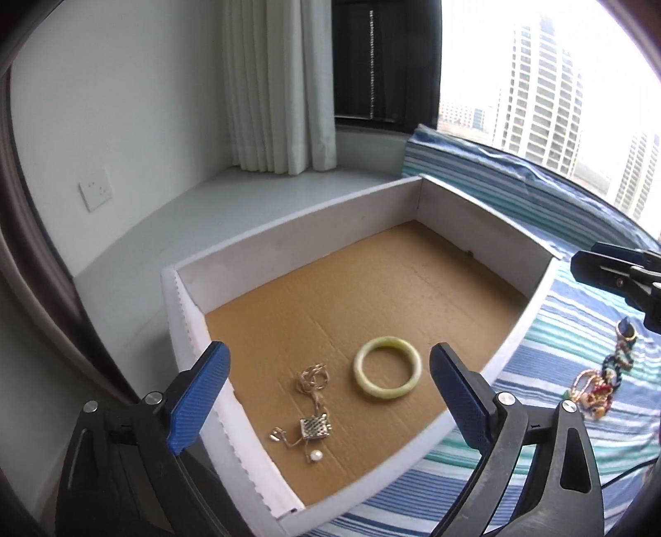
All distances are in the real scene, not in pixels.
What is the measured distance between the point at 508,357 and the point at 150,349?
1.410 feet

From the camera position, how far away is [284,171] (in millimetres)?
711

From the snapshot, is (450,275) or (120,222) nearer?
(450,275)

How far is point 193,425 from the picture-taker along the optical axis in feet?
0.229

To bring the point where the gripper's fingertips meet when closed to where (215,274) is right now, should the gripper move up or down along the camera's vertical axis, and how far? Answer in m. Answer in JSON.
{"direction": "up", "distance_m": 0.034}

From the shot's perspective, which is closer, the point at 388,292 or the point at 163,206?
the point at 388,292

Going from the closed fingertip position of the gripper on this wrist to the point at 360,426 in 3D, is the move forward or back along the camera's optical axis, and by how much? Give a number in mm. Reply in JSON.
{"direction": "forward", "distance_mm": 96}

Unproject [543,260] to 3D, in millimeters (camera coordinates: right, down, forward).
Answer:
(333, -21, 289)

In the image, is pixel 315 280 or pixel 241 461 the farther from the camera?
pixel 315 280

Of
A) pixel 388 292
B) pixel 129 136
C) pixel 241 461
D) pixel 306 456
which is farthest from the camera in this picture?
pixel 129 136

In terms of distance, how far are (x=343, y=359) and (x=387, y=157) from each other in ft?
1.943

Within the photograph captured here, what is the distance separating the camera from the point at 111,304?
0.354 metres

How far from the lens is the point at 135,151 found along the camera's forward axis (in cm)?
46.4

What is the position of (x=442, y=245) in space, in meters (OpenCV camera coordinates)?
(0.210, -0.051, 0.436)

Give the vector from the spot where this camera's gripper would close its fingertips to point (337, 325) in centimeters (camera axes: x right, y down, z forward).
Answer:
(1.2, 3.1, 19.2)

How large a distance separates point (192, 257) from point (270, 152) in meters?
0.526

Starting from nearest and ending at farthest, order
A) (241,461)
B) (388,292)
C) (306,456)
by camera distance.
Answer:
(241,461), (306,456), (388,292)

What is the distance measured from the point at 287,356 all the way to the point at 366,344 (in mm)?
95

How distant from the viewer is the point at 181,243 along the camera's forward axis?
480mm

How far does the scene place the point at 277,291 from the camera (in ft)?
1.192

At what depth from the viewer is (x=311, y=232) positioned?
0.367 m

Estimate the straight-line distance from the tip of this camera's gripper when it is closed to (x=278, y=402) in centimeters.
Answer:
16.7

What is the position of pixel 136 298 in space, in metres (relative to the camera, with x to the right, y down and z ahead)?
(-0.345, 0.044, 0.365)

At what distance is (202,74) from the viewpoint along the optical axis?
518 mm

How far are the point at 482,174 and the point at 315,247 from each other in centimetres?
49.5

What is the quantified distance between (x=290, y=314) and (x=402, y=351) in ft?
0.498

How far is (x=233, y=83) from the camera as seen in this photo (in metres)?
0.568
